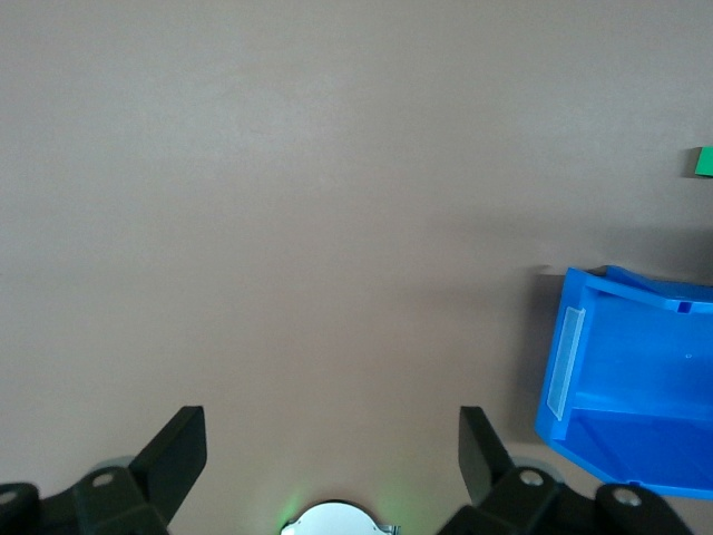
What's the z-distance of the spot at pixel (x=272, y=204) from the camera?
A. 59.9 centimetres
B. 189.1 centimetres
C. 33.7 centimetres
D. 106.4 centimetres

A

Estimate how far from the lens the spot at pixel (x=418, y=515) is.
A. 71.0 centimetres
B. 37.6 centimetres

A

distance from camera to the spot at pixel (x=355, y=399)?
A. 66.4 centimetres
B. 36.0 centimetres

A

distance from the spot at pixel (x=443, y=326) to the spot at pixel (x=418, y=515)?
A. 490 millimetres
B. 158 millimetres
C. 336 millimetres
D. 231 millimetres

C

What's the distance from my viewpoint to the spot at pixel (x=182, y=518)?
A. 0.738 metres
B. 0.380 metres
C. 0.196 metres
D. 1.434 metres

A

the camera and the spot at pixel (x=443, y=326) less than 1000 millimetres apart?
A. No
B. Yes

B

